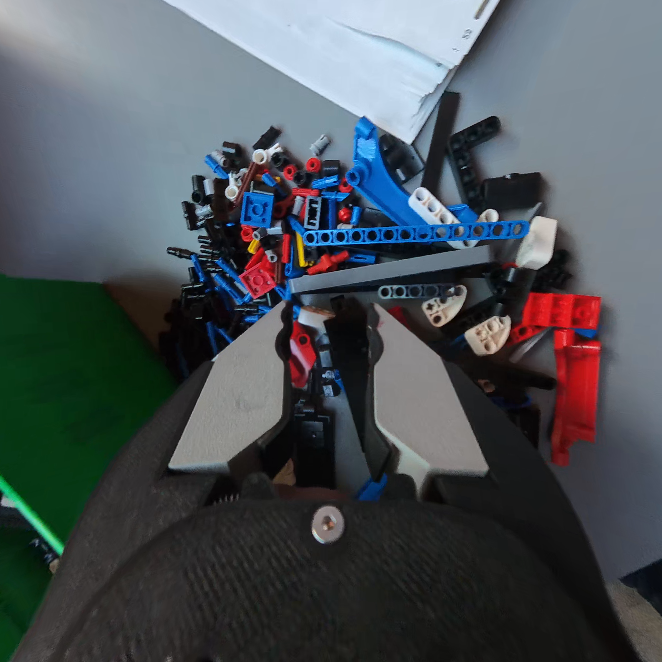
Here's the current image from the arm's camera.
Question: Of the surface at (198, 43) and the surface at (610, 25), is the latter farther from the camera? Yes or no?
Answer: No

